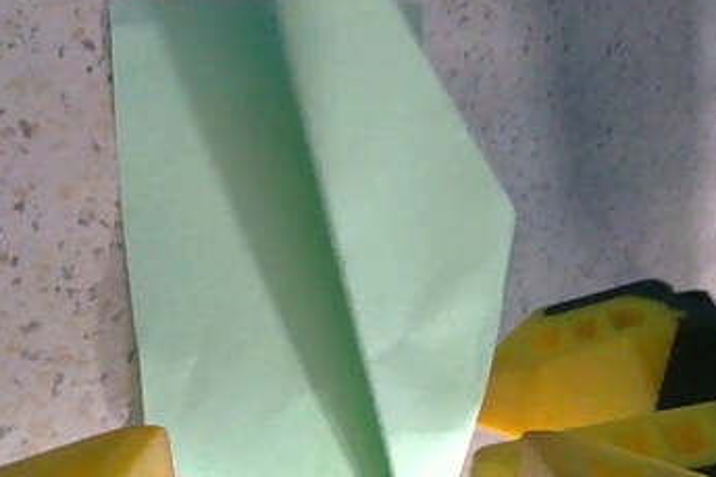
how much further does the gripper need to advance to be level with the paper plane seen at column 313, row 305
~107 millimeters
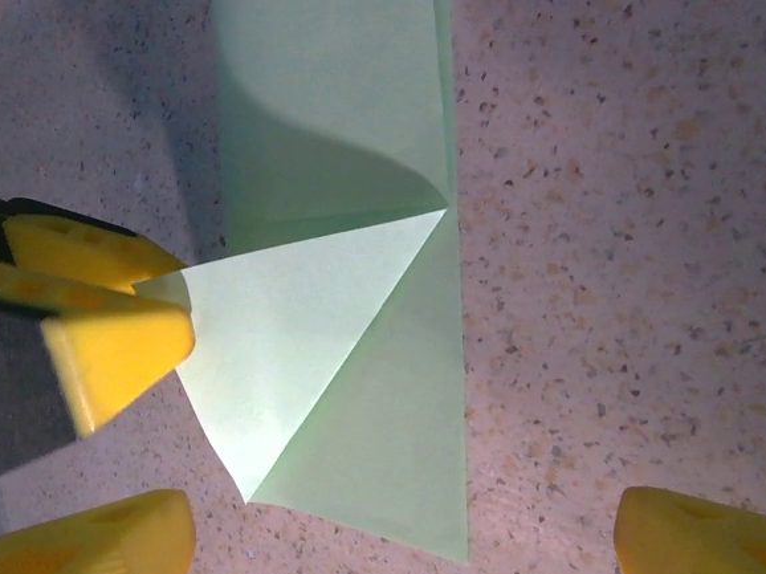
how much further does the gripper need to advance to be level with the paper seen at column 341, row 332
~80 millimeters
